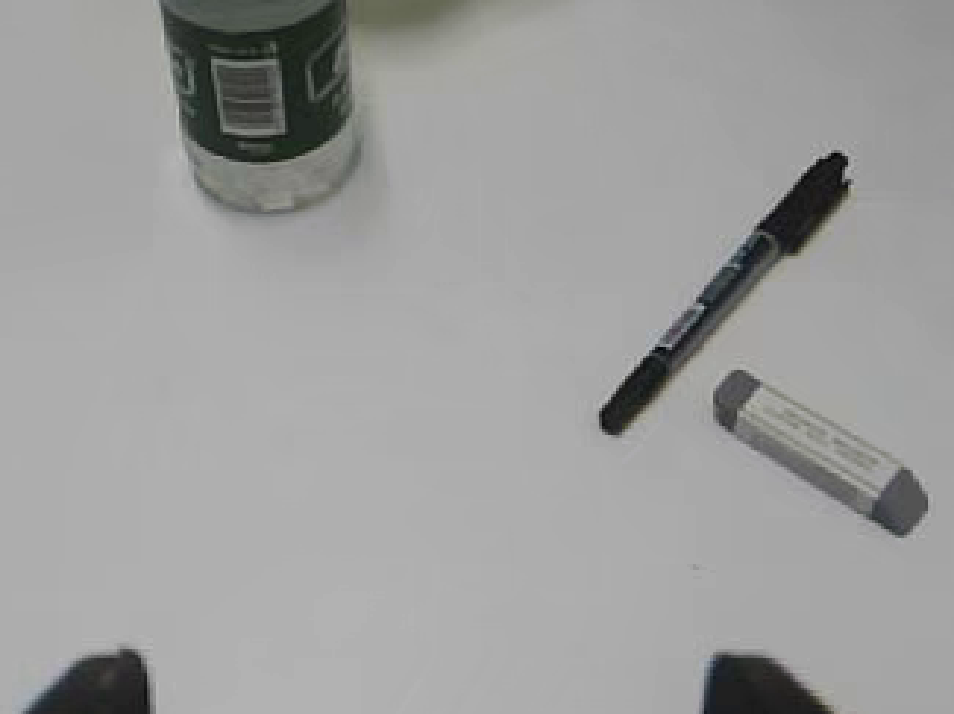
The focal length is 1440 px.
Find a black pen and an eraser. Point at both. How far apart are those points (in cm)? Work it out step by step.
Black pen: pixel (820, 189), depth ≈ 47.8 cm
Eraser: pixel (802, 439), depth ≈ 41.3 cm
Gap across the image ≈ 8.3 cm
Depth gap = 47.8 - 41.3 = 6.5 cm
Distance = √(gap across the image² + depth gap²) = √(8.3² + 6.5²) = 10.5 cm
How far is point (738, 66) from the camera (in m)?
0.533
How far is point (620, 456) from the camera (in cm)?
42.2
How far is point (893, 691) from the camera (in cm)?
37.4
